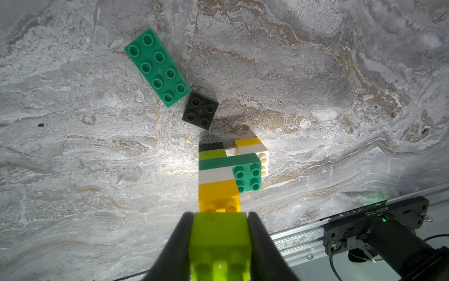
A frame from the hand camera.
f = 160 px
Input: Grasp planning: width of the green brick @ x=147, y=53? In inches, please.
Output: 1.2 inches.
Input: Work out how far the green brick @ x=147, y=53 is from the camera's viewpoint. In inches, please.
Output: 5.9 inches.
